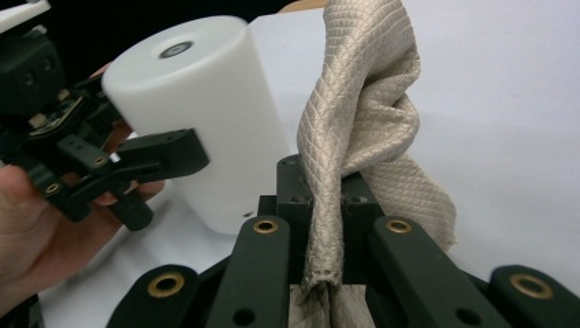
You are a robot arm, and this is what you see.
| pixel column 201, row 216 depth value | 0.207 m. |
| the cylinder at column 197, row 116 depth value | 0.148 m. |
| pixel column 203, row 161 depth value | 0.158 m. |
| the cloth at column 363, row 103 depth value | 0.094 m. |
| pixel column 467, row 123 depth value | 0.206 m. |
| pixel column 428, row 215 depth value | 0.110 m. |
